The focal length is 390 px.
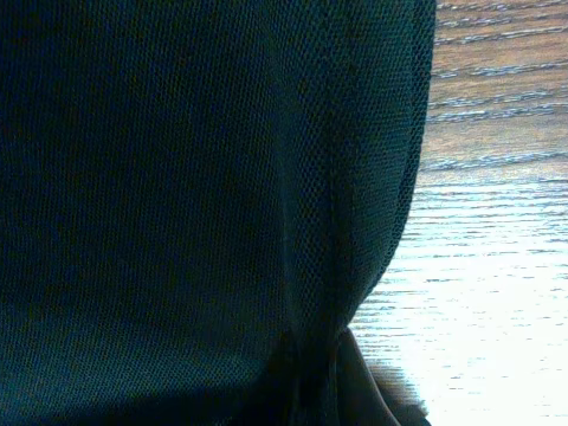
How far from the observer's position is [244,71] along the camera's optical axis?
80mm

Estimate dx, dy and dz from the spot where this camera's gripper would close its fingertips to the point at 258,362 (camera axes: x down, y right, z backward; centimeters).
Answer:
(0.3, -1.1, -0.2)

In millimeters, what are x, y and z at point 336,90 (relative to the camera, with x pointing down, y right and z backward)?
(-25, 11, -77)

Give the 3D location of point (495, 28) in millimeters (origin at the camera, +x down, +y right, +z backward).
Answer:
(-36, 42, -73)

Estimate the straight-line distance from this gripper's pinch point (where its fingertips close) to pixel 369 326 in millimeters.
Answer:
18

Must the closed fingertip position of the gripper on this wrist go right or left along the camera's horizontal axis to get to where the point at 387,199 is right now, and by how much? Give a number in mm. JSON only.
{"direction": "right", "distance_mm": 19}

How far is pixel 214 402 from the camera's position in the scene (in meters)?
0.101

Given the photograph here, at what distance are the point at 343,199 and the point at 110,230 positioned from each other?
55 millimetres

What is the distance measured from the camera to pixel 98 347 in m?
0.099

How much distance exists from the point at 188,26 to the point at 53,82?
31 millimetres

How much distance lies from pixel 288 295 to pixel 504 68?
68mm

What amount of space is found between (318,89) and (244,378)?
72 millimetres

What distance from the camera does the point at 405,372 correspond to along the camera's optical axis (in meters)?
0.099

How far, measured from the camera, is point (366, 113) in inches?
3.11

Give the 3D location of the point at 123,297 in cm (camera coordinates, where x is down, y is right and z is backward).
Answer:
(2.1, -3.9, -9.6)

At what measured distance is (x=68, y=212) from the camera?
91 mm

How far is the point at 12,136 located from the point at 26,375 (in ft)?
0.205

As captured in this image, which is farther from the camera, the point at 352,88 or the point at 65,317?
the point at 65,317

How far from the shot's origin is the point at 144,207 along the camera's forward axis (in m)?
0.090

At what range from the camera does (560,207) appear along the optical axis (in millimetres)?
82

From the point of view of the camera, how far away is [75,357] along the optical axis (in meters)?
0.101

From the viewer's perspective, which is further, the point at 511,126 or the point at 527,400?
the point at 527,400

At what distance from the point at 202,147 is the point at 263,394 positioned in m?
0.051
